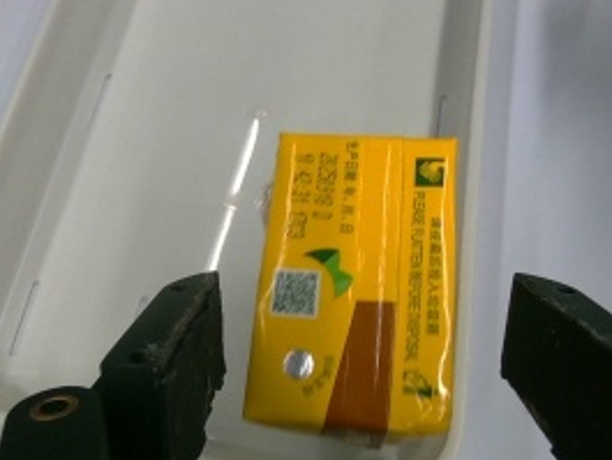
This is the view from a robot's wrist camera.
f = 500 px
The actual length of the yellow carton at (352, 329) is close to 6.2 cm.
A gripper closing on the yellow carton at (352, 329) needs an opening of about 3.9 cm.
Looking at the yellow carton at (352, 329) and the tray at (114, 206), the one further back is the tray.
